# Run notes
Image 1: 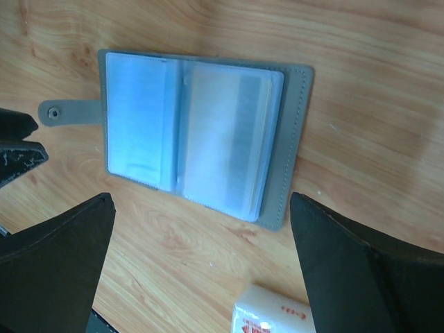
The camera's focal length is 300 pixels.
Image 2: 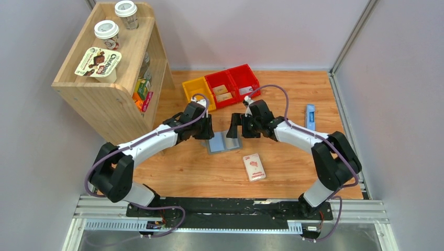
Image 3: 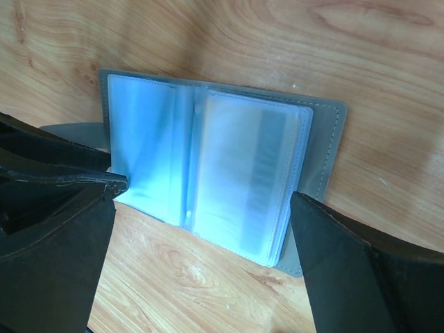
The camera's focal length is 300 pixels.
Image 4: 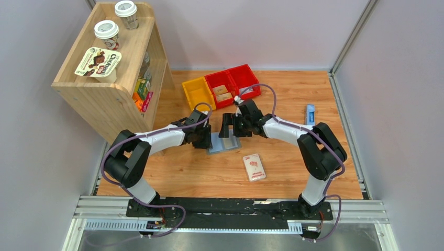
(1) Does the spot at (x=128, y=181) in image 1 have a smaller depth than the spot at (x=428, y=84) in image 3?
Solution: No
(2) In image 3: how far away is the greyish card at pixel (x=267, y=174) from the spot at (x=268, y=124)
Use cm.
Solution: Approximately 2.6 cm
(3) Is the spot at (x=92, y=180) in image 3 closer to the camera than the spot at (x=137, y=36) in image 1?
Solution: Yes
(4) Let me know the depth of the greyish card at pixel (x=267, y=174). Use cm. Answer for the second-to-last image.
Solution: Approximately 15.9 cm
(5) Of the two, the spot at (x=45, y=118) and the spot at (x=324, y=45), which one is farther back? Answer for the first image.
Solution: The spot at (x=45, y=118)
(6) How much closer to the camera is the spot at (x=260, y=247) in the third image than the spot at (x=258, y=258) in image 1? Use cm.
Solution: 4.3 cm
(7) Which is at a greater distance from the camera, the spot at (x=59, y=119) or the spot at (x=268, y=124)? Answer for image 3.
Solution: The spot at (x=59, y=119)
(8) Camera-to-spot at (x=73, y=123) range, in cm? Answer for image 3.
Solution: Approximately 21.9 cm
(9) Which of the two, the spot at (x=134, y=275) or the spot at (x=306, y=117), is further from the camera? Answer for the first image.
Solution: The spot at (x=134, y=275)
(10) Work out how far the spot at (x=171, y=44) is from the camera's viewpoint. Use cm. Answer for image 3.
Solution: Approximately 18.0 cm
